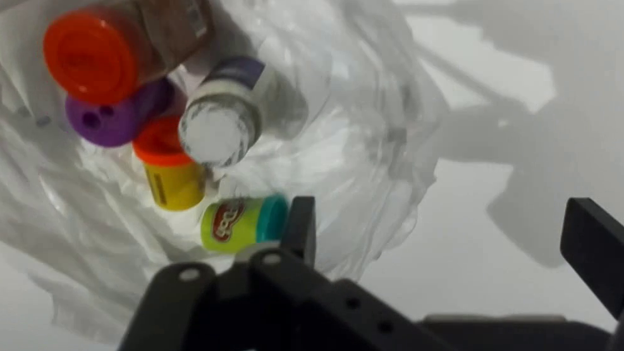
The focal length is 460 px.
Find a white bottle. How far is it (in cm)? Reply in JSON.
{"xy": [223, 120], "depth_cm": 25.3}
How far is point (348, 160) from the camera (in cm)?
35.1
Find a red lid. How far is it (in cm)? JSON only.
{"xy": [97, 50], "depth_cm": 21.1}
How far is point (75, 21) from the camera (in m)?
0.21
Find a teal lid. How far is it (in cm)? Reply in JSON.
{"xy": [271, 224], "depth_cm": 34.1}
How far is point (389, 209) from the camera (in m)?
0.35
